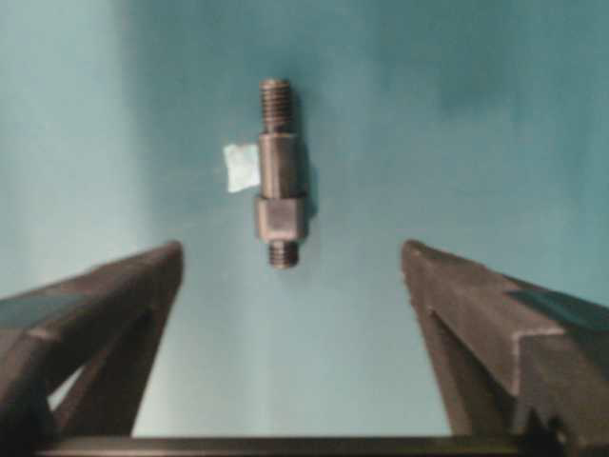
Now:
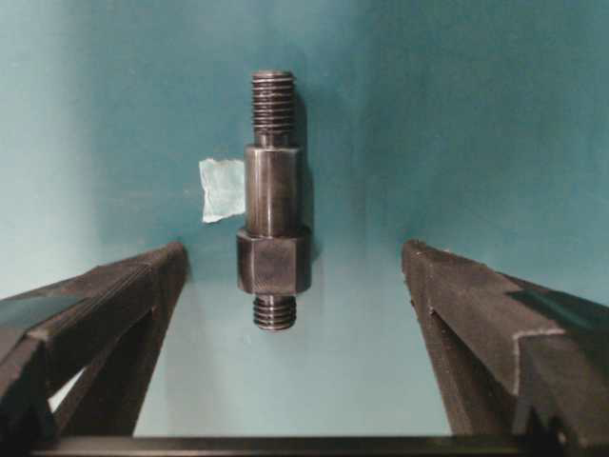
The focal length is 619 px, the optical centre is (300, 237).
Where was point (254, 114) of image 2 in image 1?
[262, 111]
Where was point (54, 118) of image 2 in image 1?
[121, 119]
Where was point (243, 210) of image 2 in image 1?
[257, 181]
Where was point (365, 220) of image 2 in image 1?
[348, 186]
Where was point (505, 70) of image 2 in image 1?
[446, 71]
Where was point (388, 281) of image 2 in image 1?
[368, 232]
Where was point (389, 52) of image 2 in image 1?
[359, 62]
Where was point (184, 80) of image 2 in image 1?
[211, 88]
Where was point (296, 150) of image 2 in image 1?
[294, 135]
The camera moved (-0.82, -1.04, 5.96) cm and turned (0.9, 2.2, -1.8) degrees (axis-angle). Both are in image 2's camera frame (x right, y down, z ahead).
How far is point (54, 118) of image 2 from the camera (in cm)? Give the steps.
Match in image 1: (121, 119)
Lens distortion: small
With the camera's turn undone = (121, 119) rotated by (-0.9, -2.2, 1.8) degrees = (99, 122)
Parallax in x = 99 - 54 = 45 px
Pixels from centre = 99 - 300 = -201 px
Depth = (focal length * move right - pixels from centre * move ahead) / parallax = (619 * (-0.82) - (-201) * 5.96) / 45 = (-507.58 - (-1197.96)) / 45 = 690.38 / 45 = 15.3 cm
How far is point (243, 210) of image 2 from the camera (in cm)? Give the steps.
Match in image 1: (257, 181)
Lens distortion: small
With the camera's turn undone = (257, 181) rotated by (-0.9, -2.2, 1.8) degrees = (235, 189)
Parallax in y = 189 - 210 = -21 px
Pixels from centre = 189 - 237 = -48 px
Depth = (focal length * move down - pixels from centre * move ahead) / parallax = (619 * (-1.04) - (-48) * 5.96) / (-21) = (-643.76 - (-286.08)) / (-21) = -357.68 / (-21) = 17.0 cm
